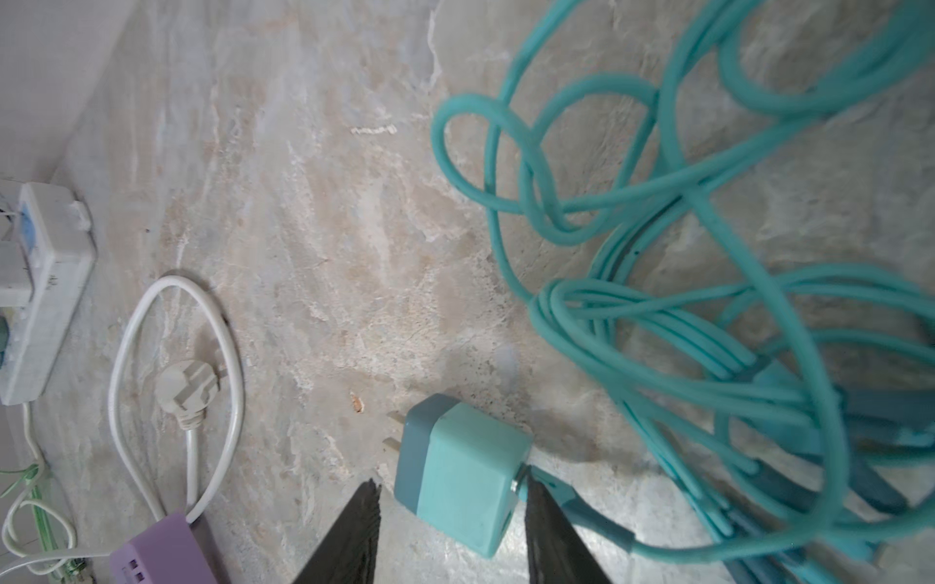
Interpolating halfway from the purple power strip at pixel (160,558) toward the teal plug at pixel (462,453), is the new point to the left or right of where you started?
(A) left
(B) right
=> (B)
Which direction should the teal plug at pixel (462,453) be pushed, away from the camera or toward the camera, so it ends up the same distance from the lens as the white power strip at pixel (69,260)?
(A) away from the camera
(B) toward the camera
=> (A)
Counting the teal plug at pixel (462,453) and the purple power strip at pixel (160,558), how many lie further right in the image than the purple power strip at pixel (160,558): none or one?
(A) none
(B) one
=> (B)
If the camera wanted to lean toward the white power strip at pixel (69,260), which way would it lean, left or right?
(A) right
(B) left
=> (B)
